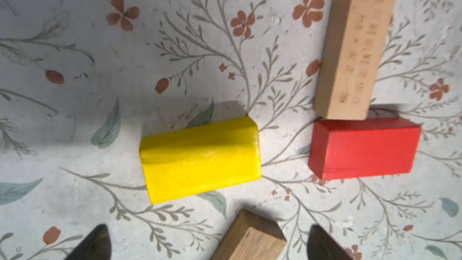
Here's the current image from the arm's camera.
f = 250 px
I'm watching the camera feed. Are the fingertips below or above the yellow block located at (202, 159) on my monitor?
below
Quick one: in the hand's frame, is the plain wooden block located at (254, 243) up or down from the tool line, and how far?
down: 4.8 cm
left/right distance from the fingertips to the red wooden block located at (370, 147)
right: 9.2 cm
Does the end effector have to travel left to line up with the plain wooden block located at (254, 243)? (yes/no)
no
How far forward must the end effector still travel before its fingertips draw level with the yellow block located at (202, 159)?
around 3.5 cm
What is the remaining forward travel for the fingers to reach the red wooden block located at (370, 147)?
around 5.1 cm
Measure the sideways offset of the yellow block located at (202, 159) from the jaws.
left: 0.3 cm
